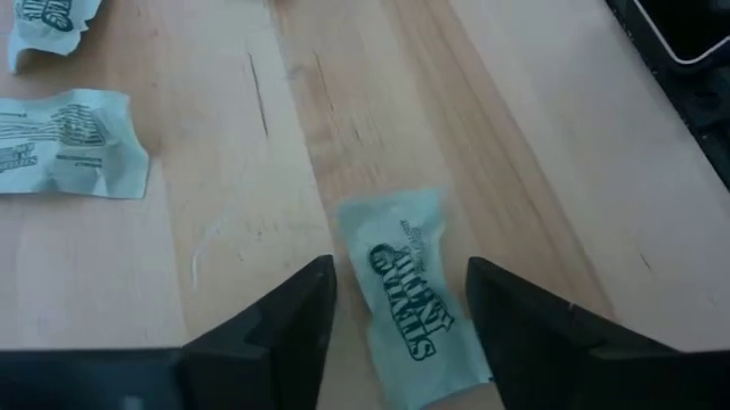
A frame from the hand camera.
Q1. How far apart sideways are the gripper tips and the pale green packet at pixel column 429, row 362, and in what direction? Use meters. Count left as positive.
A1. -0.007

Q2. how about the pale green packet at pixel column 429, row 362, up or down from the gripper's centerline in the gripper cam?
A2. down

